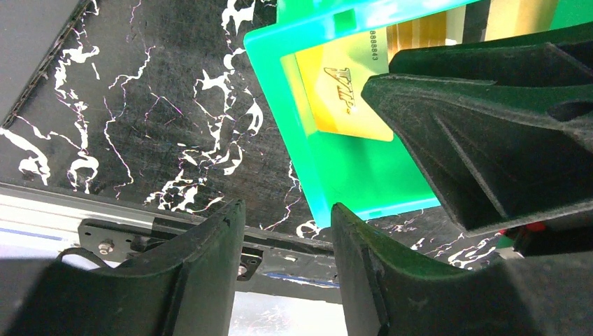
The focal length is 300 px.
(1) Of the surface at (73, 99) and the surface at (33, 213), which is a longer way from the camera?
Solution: surface at (33, 213)
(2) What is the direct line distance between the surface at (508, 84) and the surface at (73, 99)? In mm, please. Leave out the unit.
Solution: 253
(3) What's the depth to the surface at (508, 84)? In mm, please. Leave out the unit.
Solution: 119
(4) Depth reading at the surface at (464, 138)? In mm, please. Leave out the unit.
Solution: 115
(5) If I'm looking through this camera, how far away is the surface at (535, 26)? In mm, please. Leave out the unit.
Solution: 166
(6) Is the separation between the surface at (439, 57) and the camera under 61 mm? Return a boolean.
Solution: false
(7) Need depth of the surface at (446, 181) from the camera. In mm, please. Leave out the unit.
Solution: 132
